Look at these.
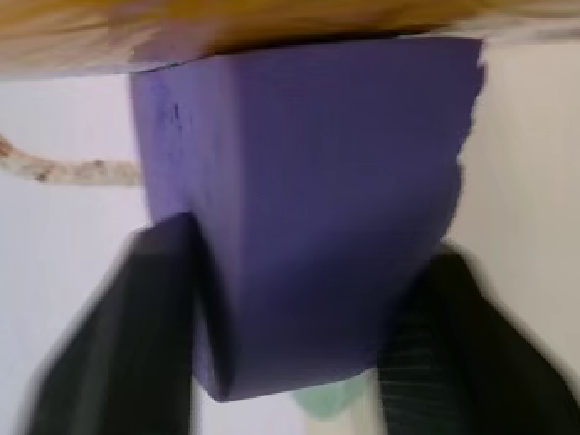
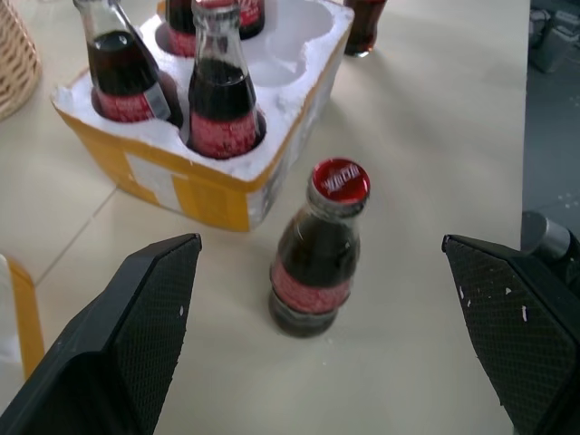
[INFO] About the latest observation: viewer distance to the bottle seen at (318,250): 18.5 centimetres
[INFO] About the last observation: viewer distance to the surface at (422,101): 43.8 centimetres
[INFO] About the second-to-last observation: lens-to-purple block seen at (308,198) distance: 6.8 centimetres
